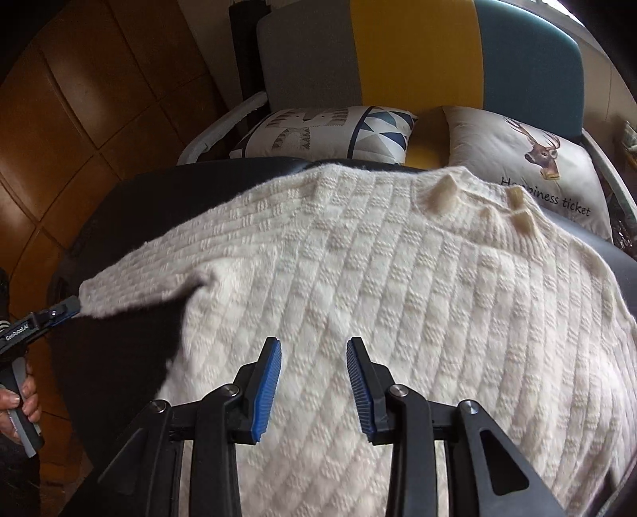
Q: Say whether the dark table seen at <131, 191> is located less than 32 in from the camera that shot this.
A: Yes.
Q: Give me the depth of the cream sweater seen at <358, 259>. Use inches. Round it.
A: 8 in.
Q: Of the point at <304, 276> and the pale curved armrest seen at <223, 123>, which sits deeper in the scene?
A: The pale curved armrest seen at <223, 123>.
Q: Depth reading at the geometric-print cushion seen at <339, 131>, in inches? Round it.
A: 20 in.
